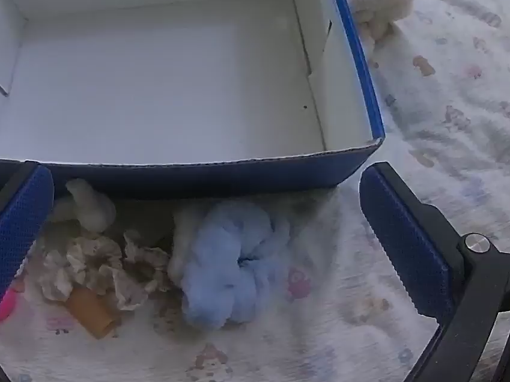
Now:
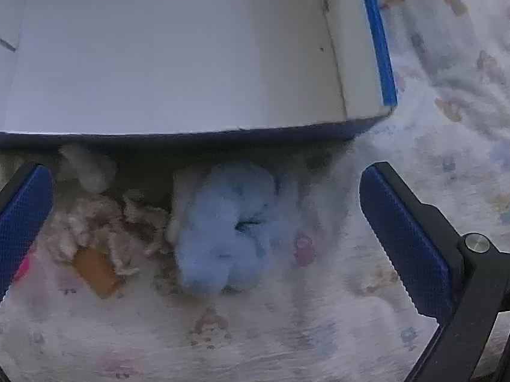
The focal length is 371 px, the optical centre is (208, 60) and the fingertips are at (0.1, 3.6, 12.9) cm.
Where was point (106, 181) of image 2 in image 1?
[106, 221]
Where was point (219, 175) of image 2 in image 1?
[220, 211]
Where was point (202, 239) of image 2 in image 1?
[207, 271]
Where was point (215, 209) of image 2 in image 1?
[219, 242]
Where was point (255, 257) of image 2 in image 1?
[254, 290]
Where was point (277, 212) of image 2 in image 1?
[272, 250]
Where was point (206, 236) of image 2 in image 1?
[210, 268]
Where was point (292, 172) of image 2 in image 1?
[283, 214]
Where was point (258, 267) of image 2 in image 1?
[256, 300]
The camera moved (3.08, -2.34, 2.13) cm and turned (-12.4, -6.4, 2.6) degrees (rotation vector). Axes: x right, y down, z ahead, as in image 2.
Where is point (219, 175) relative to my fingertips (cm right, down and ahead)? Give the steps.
Match in image 1: (220, 211)
Lens distortion: too large to triangulate
Estimated depth ≈ 22.1 cm
Right of the camera ≈ 0.7 cm
Down from the camera ≈ 7.0 cm
Offset = (right, down, depth) - fingertips = (0.7, 7.0, 22.1) - (0.1, 3.6, 12.9) = (0.6, 3.4, 9.2) cm
Between the fingers? no
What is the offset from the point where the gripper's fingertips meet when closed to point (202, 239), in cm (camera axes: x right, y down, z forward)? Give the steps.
Match in image 1: (207, 271)
Lens distortion: too large to triangulate
Estimated depth ≈ 19.6 cm
Right of the camera ≈ -0.4 cm
Down from the camera ≈ 10.3 cm
Offset = (right, down, depth) - fingertips = (-0.4, 10.3, 19.6) - (0.1, 3.6, 12.9) = (-0.5, 6.7, 6.7) cm
Between the fingers? no
